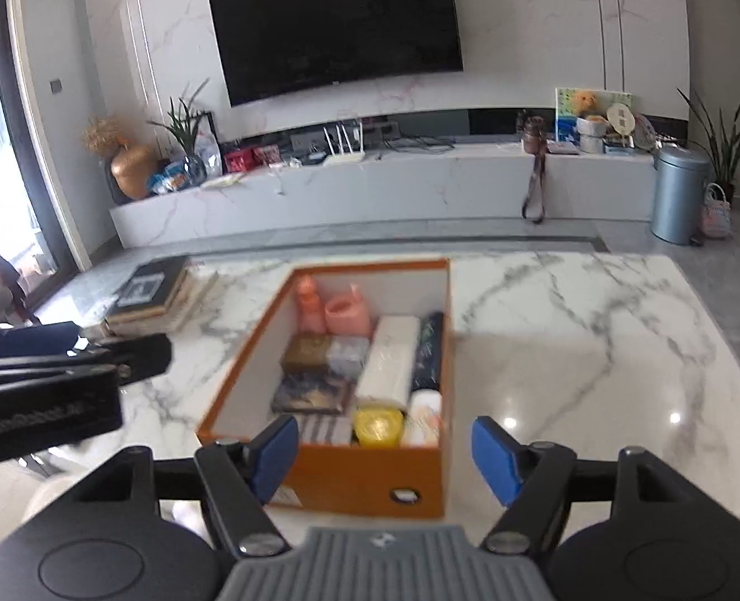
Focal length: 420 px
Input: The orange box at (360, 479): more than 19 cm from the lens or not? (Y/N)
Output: Y
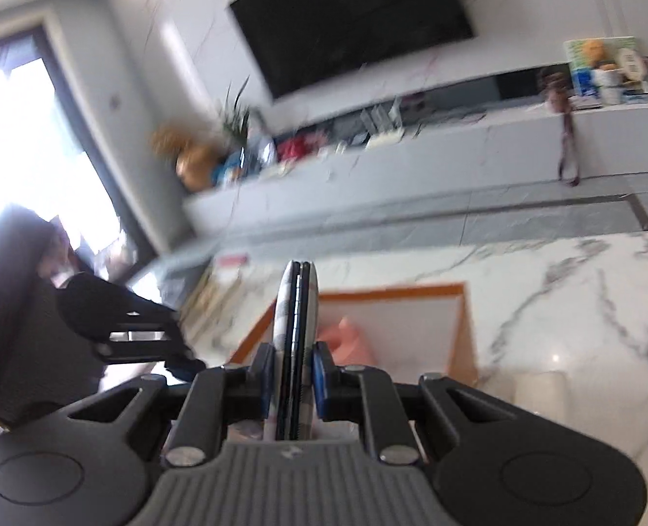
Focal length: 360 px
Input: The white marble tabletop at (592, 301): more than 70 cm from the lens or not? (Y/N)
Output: N
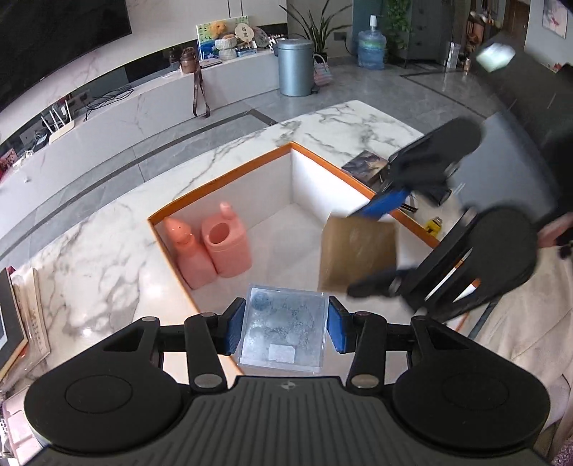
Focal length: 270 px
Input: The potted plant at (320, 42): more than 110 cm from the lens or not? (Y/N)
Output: Y
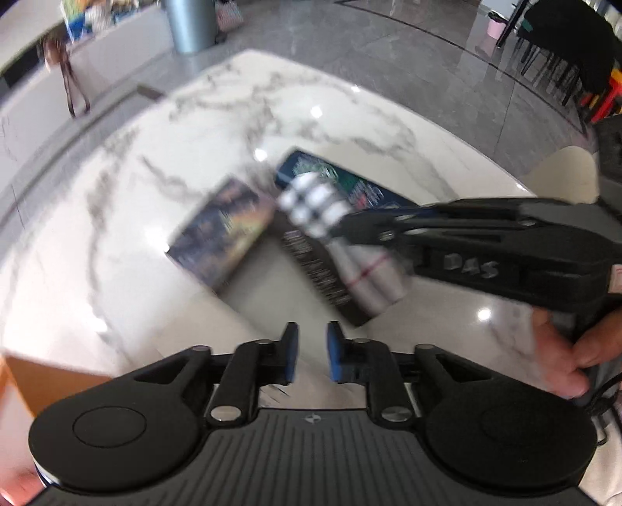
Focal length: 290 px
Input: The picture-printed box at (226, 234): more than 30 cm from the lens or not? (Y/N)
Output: N
